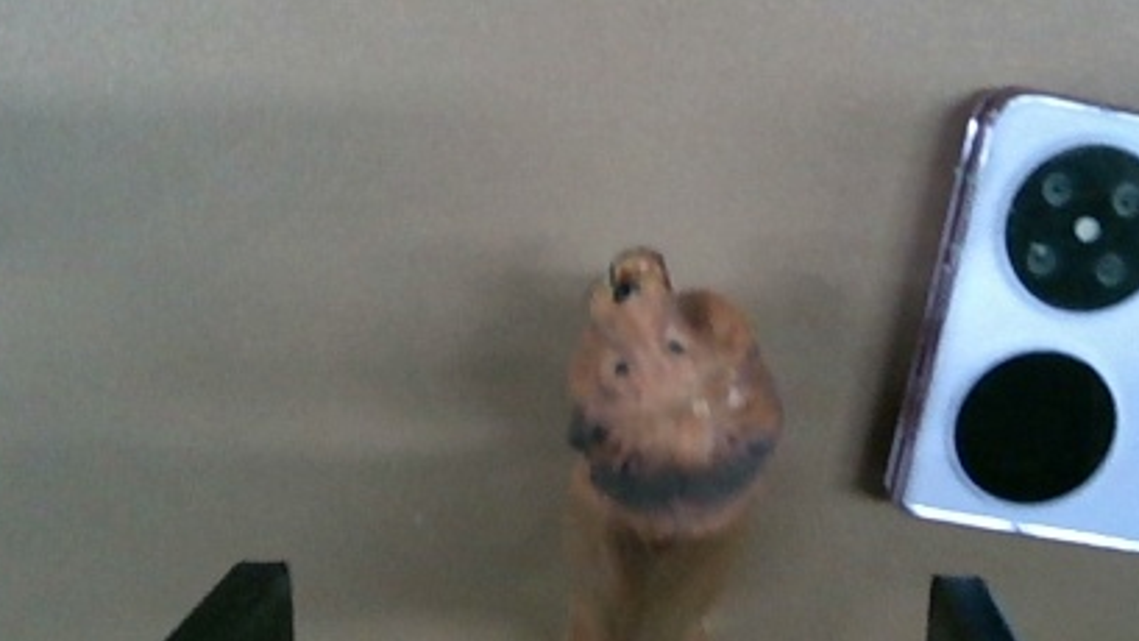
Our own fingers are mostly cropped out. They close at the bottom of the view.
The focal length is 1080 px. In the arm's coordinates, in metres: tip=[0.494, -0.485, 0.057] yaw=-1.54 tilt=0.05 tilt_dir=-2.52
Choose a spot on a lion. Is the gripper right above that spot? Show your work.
Lion: pixel (661, 508)
Where the gripper would land: (613, 610)
Gap right in the image ≈ 0.009 m
Gap up in the image ≈ 0.025 m
Image right, in the arm's axes = (cos(yaw), sin(yaw)) = (cos(-1.54), sin(-1.54)) = (0.031, -1.000)
Image up, in the arm's axes = (-sin(yaw), cos(yaw)) = (1.000, 0.031)
Move = gap right × image right + gap up × image up = 0.009 × (0.031, -1.000) + 0.025 × (1.000, 0.031) = (0.025, -0.008) m
Target = tip + move = (0.494, -0.485) + (0.025, -0.008) = (0.519, -0.493) m
Distance to move = √(0.025² + (-0.008)²) = 0.026 m
Lined up (within 0.02 m)? 0.026 ≥ 0.02, so no
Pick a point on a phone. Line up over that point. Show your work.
Phone: pixel (1132, 324)
Where the gripper would land: (613, 610)
Gap right in the image ≈ 0.096 m
Gap up in the image ≈ 0.038 m
Image right, in the arm's axes = (cos(yaw), sin(yaw)) = (cos(-1.54), sin(-1.54)) = (0.031, -1.000)
Image up, in the arm's axes = (-sin(yaw), cos(yaw)) = (1.000, 0.031)
Move = gap right × image right + gap up × image up = 0.096 × (0.031, -1.000) + 0.038 × (1.000, 0.031) = (0.041, -0.095) m
Target = tip + move = (0.494, -0.485) + (0.041, -0.095) = (0.535, -0.580) m
Distance to move = √(0.041² + (-0.095)²) = 0.103 m
Lined up already (within 0.02 m)? 0.103 ≥ 0.02, so no
